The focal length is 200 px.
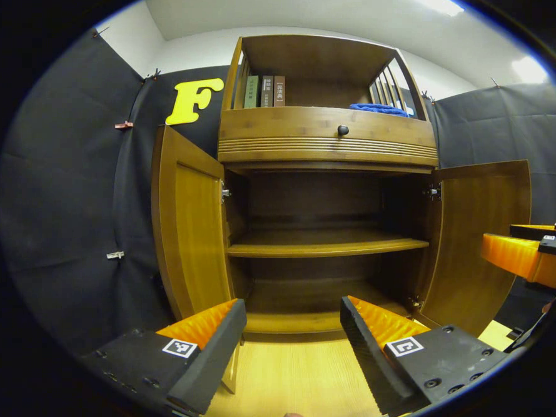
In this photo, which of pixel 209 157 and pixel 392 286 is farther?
pixel 392 286

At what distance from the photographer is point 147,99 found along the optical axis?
818 mm

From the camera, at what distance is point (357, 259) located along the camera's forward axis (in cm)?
82.5

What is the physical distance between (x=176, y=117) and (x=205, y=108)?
0.548 feet

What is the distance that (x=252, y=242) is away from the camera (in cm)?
56.0

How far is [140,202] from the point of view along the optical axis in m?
0.85

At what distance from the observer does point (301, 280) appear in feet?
2.73

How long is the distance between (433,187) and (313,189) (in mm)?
467

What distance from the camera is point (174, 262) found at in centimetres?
18.6

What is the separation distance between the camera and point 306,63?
0.62 m

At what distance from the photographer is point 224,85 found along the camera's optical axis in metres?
0.88

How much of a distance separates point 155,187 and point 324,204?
27.53 inches

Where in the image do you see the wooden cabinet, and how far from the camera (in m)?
(326, 147), 0.422 m

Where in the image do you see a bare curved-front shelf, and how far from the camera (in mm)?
[323, 247], 479 mm

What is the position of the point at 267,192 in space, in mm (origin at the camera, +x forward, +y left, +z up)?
(797, 40, 74)

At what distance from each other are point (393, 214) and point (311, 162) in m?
0.45

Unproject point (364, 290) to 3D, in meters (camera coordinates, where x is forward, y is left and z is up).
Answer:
(0.698, -0.345, -0.382)

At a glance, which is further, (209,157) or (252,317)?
(252,317)

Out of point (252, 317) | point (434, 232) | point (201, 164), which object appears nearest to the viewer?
point (201, 164)
